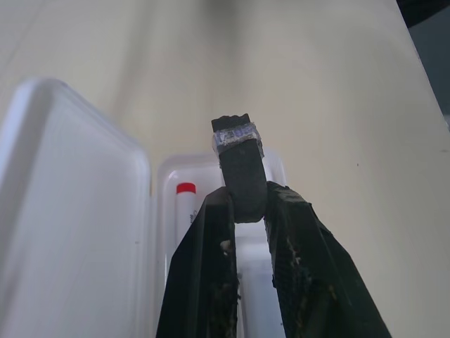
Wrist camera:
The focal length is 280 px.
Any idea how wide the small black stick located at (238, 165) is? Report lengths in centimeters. 1.3 cm
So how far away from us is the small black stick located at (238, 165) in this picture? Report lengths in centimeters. 8.9 cm
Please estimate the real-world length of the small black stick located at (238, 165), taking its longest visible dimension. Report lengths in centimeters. 3.5 cm
